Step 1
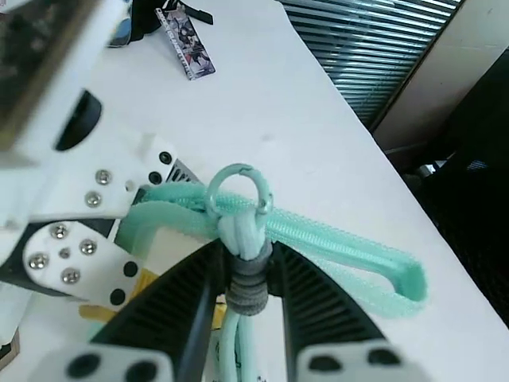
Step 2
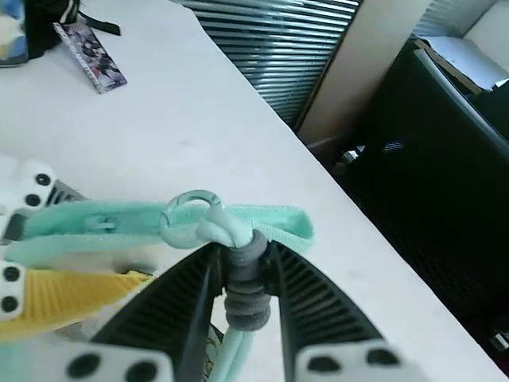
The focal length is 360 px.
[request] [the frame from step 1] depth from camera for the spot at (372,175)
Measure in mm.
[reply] 542 millimetres
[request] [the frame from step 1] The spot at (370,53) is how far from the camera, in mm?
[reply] 1033 millimetres
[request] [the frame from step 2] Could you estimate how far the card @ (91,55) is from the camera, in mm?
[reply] 474 millimetres
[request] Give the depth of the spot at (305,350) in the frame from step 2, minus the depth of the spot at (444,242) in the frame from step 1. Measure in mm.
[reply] -445 millimetres
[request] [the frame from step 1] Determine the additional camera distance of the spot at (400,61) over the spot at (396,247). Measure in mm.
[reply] 626 millimetres
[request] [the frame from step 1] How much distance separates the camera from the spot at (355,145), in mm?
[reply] 565 millimetres
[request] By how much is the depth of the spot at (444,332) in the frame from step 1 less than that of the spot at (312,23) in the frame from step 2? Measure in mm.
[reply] 620 millimetres
